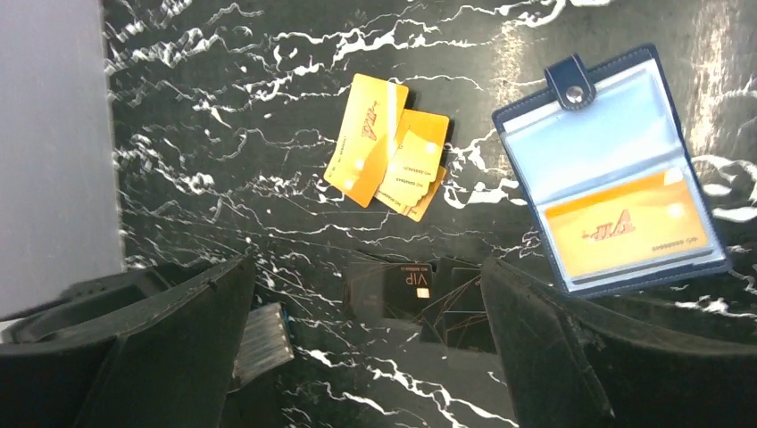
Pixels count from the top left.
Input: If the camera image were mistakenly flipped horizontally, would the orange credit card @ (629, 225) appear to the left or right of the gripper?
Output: Left.
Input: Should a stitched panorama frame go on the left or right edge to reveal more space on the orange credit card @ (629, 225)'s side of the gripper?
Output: Right.
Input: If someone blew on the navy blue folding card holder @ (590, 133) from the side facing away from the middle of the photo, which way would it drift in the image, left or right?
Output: Left.
